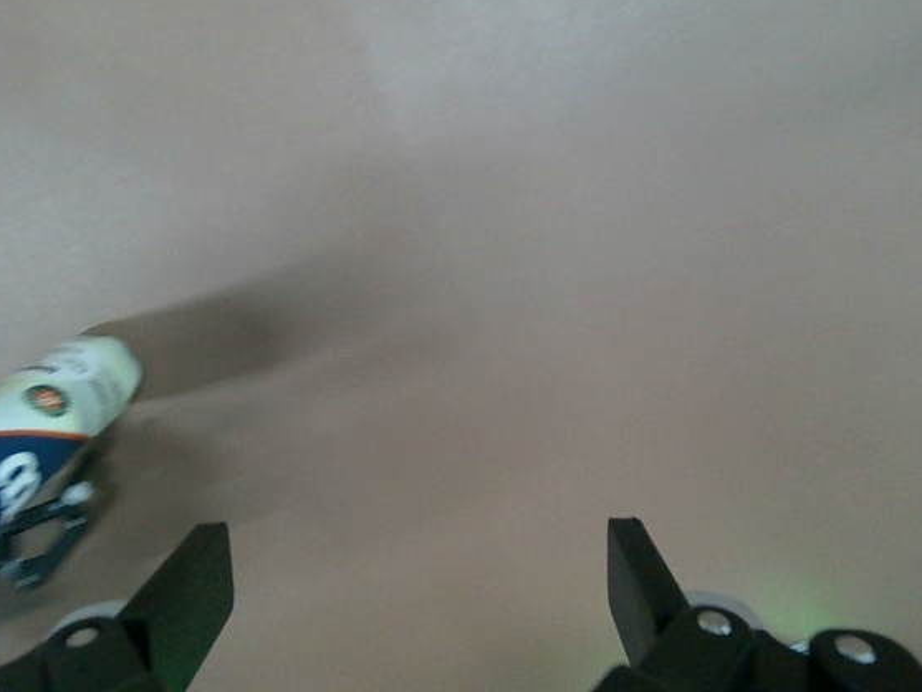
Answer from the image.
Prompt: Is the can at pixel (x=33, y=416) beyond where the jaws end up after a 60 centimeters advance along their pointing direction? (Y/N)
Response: N.

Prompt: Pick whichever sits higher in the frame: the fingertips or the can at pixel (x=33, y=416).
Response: The can at pixel (x=33, y=416).

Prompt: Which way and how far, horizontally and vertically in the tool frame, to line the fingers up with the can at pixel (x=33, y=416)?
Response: Left by 26.5 centimeters, down by 4.6 centimeters.

